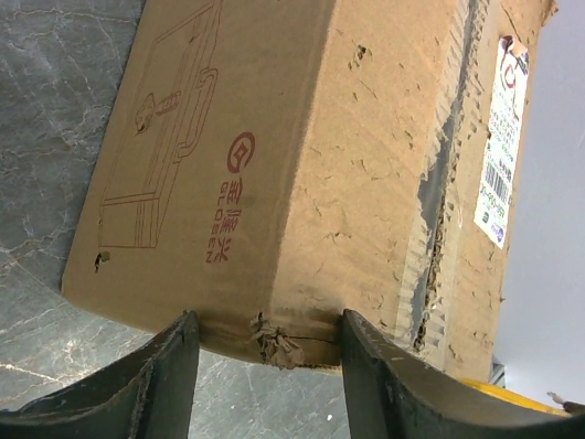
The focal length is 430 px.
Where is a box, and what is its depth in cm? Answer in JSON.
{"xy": [279, 166], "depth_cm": 13.4}
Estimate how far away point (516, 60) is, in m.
0.247
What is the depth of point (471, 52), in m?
0.204
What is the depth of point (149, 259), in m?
0.180
